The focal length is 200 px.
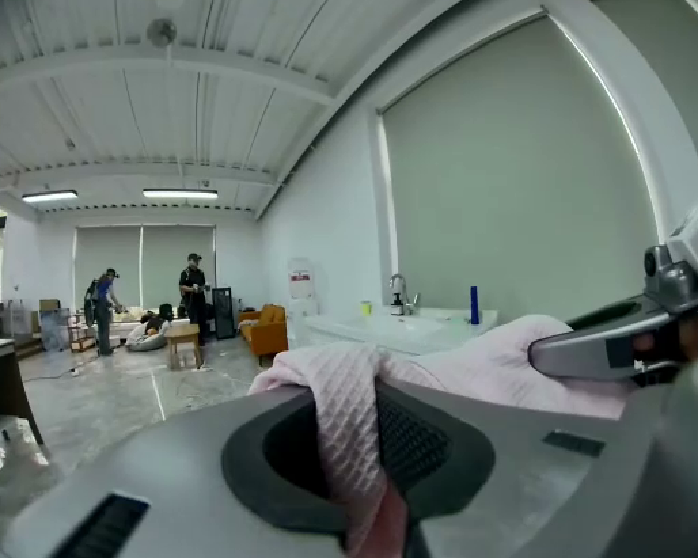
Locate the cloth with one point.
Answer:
(352, 433)

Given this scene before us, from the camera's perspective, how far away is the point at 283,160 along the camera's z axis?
2.759m

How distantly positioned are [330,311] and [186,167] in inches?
115.50

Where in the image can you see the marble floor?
(114, 390)

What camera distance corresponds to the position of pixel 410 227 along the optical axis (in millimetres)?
1424

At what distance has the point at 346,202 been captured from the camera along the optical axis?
1765mm

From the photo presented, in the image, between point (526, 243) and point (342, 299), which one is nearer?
point (526, 243)

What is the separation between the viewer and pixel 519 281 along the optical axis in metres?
0.866

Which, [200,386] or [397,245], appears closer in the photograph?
[397,245]

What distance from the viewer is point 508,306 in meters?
0.912

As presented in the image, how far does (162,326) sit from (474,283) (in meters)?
4.962

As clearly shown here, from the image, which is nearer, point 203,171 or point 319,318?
point 319,318

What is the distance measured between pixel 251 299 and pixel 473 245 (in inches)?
168.61

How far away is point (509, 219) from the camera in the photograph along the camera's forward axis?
2.909ft

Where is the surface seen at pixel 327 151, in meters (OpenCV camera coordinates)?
(-0.233, -1.405, 2.031)

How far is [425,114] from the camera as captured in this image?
1.215 metres

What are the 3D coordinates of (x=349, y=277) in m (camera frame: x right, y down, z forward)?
(0.005, -0.012, 1.768)

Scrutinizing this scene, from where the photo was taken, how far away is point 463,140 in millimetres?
1031

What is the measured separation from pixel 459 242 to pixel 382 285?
0.605 meters
